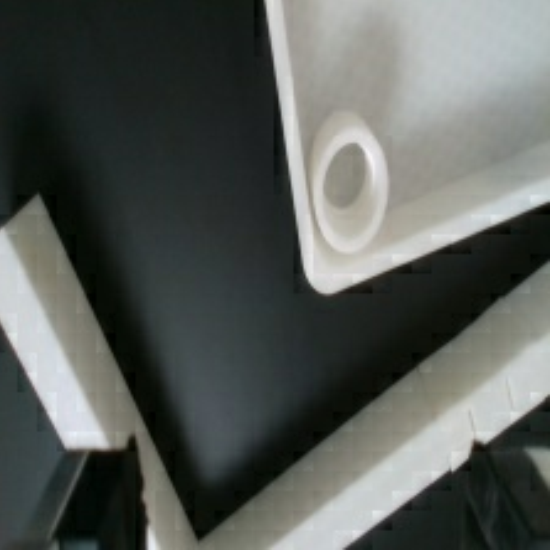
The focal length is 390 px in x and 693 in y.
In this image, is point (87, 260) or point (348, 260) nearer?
point (348, 260)

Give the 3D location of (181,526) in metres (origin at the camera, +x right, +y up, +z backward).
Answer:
(-0.057, -0.087, -0.241)

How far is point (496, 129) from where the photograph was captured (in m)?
0.195

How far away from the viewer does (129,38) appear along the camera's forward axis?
18.6cm

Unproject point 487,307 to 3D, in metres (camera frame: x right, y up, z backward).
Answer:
(0.120, -0.010, -0.220)

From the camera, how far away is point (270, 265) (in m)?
0.213

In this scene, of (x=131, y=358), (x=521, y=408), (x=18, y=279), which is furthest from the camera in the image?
(x=131, y=358)

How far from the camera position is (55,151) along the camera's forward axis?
0.198 meters

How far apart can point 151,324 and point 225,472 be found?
0.070 meters

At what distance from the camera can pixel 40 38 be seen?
0.186 meters

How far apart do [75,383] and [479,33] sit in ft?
0.712

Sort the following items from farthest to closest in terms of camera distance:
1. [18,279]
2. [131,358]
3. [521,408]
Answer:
[131,358] → [521,408] → [18,279]

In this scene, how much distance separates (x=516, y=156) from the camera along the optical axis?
198 mm

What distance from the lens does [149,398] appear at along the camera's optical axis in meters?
0.231

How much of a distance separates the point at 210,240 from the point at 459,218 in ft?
0.406

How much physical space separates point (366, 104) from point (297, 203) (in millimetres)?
49

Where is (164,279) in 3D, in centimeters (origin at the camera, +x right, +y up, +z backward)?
(-6.1, -0.2, -21.4)

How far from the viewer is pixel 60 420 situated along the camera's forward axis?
0.645ft

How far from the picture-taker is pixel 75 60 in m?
0.188

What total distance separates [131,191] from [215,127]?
0.048 m

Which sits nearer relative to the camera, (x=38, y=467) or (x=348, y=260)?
(x=348, y=260)

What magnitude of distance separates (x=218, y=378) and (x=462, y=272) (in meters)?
0.142

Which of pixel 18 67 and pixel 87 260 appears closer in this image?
pixel 18 67
